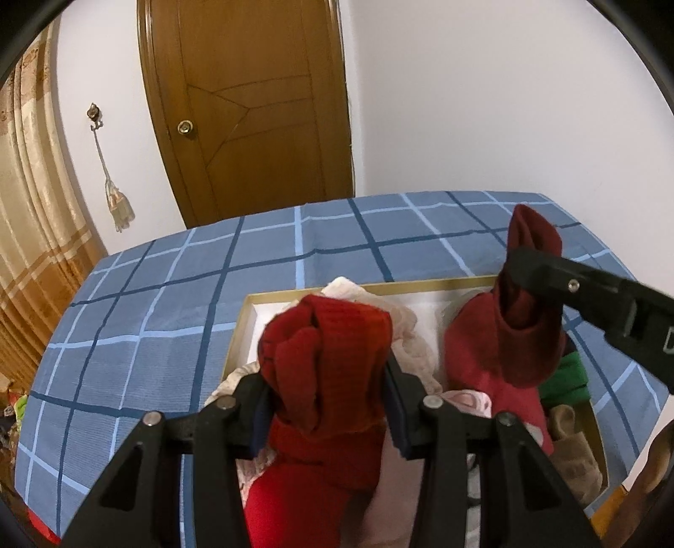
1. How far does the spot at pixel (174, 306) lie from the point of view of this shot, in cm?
approximately 28.0 cm
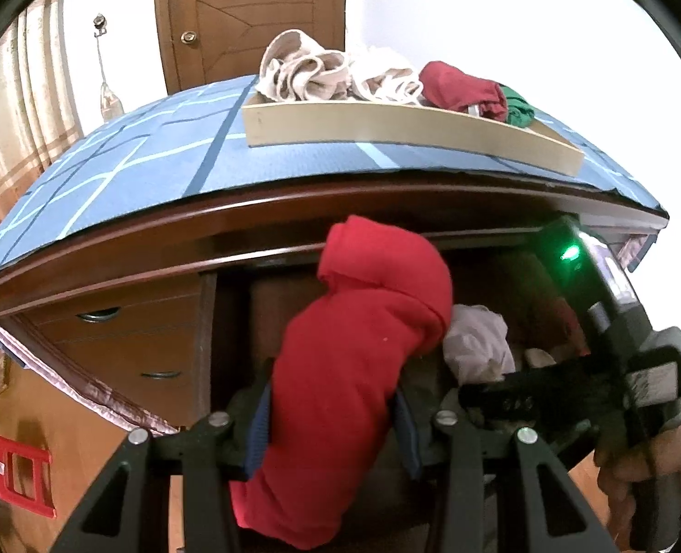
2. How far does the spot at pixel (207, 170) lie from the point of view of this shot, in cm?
approximately 14.4 cm
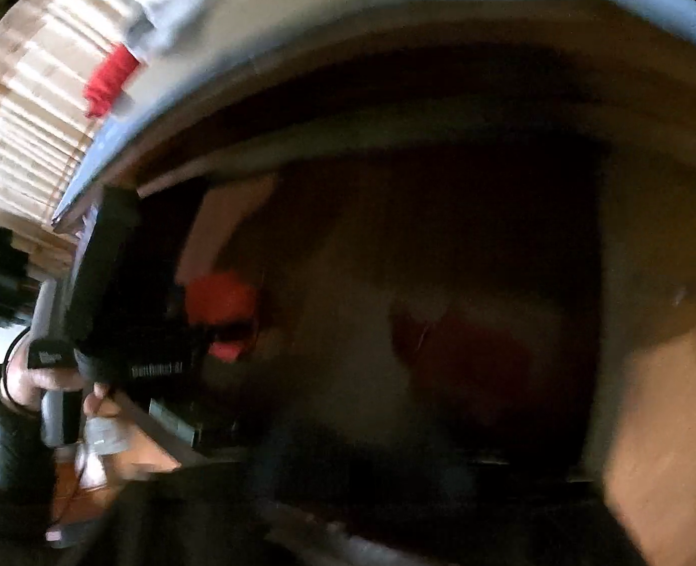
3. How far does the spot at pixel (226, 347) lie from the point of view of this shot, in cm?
approximately 20.1 cm
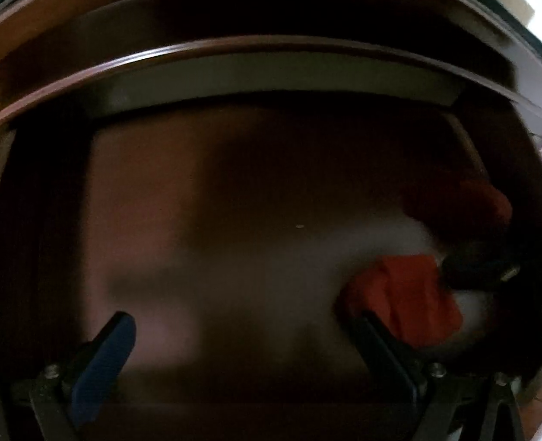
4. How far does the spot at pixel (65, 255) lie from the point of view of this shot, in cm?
approximately 13.0 cm
